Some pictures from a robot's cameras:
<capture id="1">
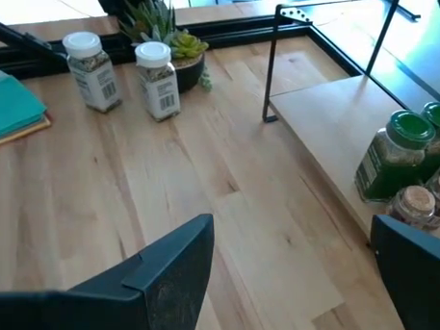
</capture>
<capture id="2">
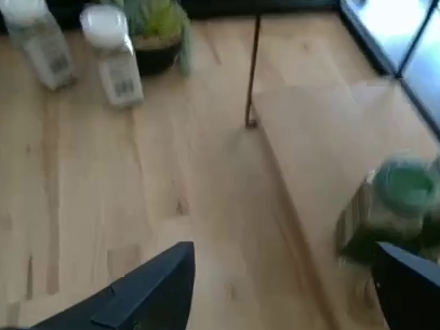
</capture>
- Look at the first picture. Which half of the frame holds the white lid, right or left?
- Left
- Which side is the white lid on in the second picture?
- Left
